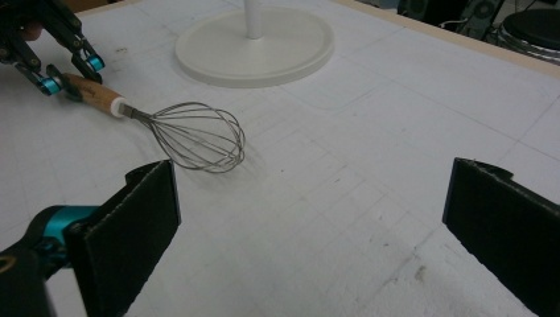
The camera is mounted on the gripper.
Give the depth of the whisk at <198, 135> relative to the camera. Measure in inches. ~10.5 inches
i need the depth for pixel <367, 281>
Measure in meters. ~0.170 meters
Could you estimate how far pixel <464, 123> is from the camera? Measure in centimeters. ~26.1 centimeters
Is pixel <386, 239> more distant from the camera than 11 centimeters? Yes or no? Yes
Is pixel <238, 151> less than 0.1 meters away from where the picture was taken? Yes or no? No
